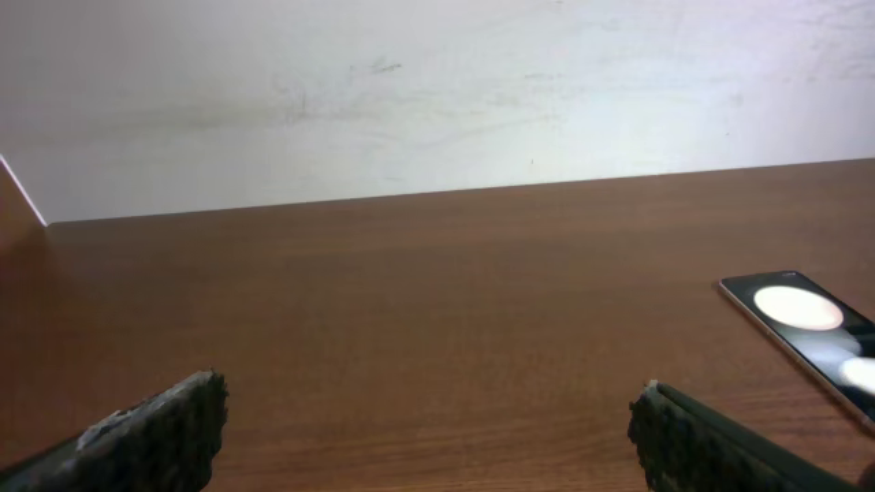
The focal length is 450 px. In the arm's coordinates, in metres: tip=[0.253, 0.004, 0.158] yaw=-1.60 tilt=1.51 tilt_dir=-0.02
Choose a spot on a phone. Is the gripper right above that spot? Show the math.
Phone: pixel (825, 334)
Going straight down, the gripper lands: below the picture
Error right in the picture ≈ 0.268 m
Error up in the picture ≈ 0.184 m
Picture right, in the arm's axes = (cos(yaw), sin(yaw)) = (cos(-1.60), sin(-1.60)) = (-0.029, -1.000)
Picture up, in the arm's axes = (-sin(yaw), cos(yaw)) = (1.000, -0.029)
Move = error right × picture right + error up × picture up = 0.268 × (-0.029, -1.000) + 0.184 × (1.000, -0.029) = (0.176, -0.273) m
Goal = tip + move = (0.253, 0.004) + (0.176, -0.273) = (0.429, -0.269) m
Length of the move = √(0.176² + (-0.273)²) = 0.325 m
Lined up (within 0.02 m)? 0.325 ≥ 0.02, so no
